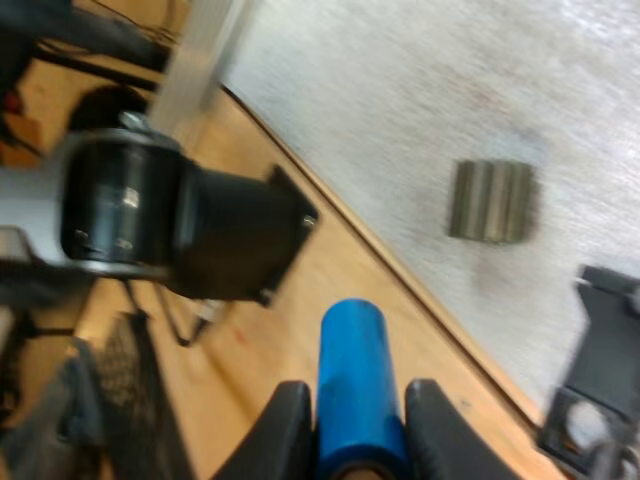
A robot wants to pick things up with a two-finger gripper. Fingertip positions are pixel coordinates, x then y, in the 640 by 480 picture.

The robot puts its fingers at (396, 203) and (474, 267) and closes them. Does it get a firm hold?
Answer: No

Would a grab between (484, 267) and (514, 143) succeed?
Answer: Yes

